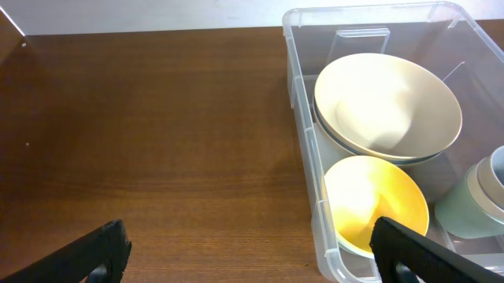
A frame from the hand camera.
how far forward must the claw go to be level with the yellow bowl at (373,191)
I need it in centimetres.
It's 21.0 centimetres.
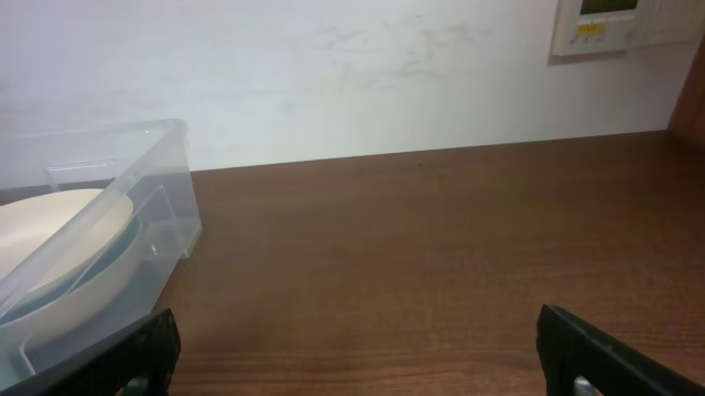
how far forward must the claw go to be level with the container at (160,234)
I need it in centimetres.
It's 23.5 centimetres.
